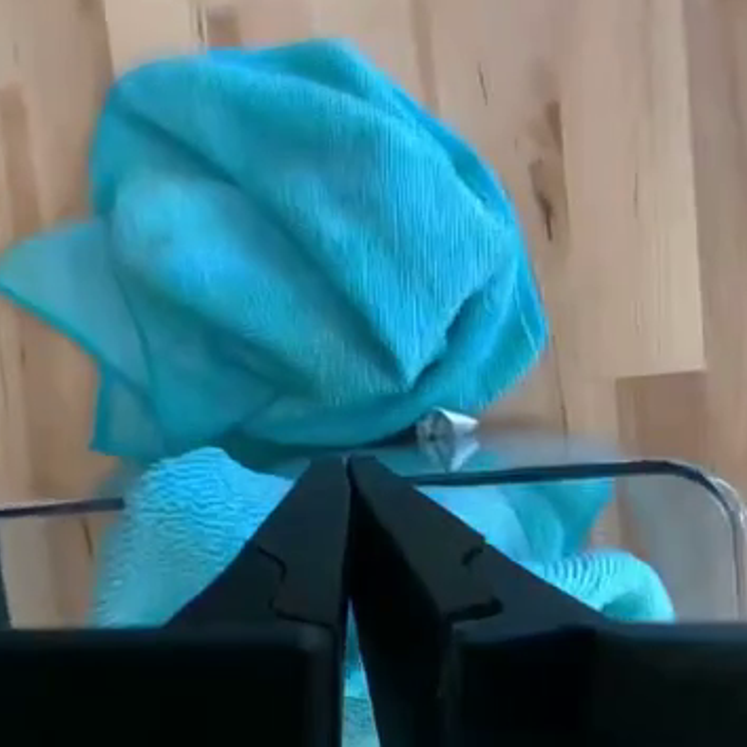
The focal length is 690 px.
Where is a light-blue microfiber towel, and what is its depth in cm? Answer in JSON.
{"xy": [290, 290], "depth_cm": 24.1}
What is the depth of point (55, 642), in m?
0.035
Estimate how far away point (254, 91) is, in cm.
25.9
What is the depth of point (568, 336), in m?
0.267
